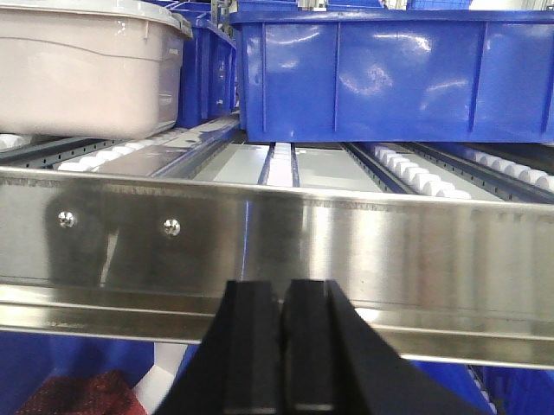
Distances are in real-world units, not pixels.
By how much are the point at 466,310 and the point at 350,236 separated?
77 mm

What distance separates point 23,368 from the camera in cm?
80.0

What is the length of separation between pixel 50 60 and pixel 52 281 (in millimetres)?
312

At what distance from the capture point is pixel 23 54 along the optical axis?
0.46 metres

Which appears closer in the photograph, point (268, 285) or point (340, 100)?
point (268, 285)

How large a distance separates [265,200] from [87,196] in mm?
93

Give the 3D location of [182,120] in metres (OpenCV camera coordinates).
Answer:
(-0.144, -0.112, 0.655)

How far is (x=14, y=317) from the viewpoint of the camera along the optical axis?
236 millimetres

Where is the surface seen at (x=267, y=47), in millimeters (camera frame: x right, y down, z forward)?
(-12, -188, 551)

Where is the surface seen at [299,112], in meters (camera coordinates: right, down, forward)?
(0.030, -0.110, 0.579)

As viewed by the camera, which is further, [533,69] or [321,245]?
[533,69]

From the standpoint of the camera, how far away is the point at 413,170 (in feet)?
1.40

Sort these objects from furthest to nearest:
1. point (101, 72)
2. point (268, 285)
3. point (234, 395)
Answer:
point (101, 72) > point (268, 285) > point (234, 395)

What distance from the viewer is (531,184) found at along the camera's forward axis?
1.524ft

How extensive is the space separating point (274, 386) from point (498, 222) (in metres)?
0.19

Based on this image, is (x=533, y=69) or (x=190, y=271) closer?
(x=190, y=271)

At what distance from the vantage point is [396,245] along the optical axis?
0.23 meters

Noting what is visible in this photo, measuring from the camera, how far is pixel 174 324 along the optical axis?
24.1 centimetres

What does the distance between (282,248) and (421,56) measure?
1.382ft

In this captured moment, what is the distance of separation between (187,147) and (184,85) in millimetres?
317

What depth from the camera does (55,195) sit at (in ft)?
0.74

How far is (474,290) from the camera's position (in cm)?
23.1

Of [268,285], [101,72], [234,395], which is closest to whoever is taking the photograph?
[234,395]
